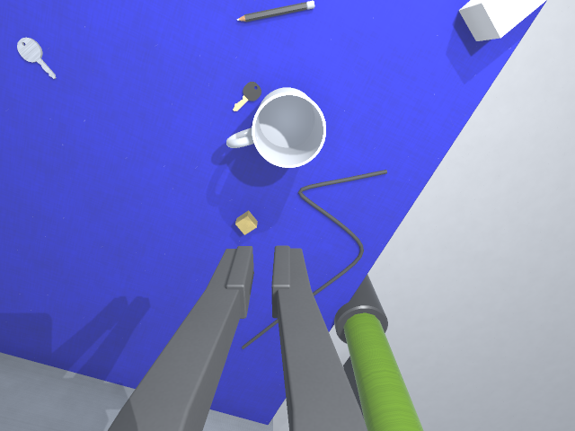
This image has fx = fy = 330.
Q1. Report the depth value at the pencil. Use m.
A1. 0.380

Q2. can u tell if the block seen at column 246, row 223 is left or right of gripper
A2. left

Q3. Homework: given the wrist camera view, must the robot's hand move up or down to point directly at the key seen at column 33, row 53?
A3. up

Q4. Estimate the distance from the fingertips to the key seen at column 249, row 94. Use m.
A4. 0.335

